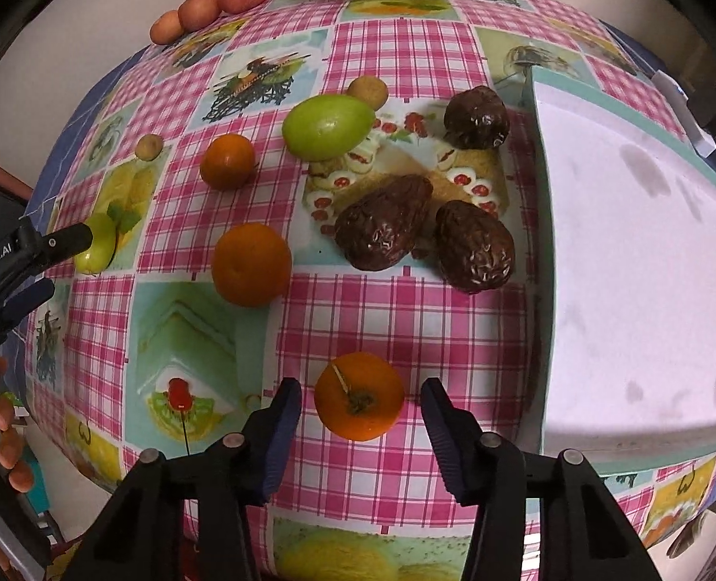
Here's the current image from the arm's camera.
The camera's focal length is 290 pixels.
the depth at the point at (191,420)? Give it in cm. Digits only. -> 13.2
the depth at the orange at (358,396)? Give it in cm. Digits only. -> 9.6
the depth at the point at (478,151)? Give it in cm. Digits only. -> 14.4
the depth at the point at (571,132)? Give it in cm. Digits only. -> 13.6
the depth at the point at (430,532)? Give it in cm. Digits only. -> 10.1
